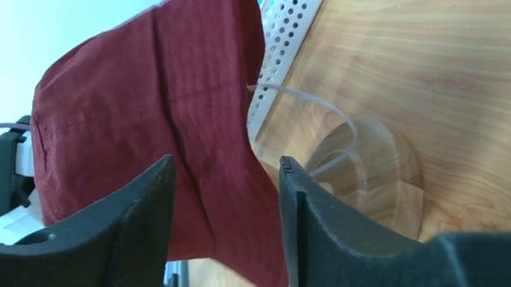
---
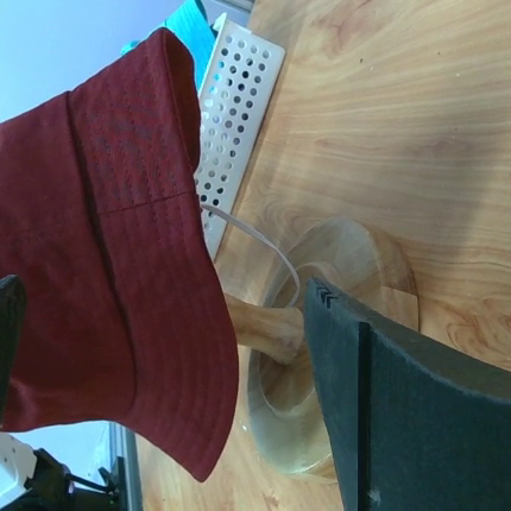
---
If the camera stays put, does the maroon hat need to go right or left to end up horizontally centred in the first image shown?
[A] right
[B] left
A
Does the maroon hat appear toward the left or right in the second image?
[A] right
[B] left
B
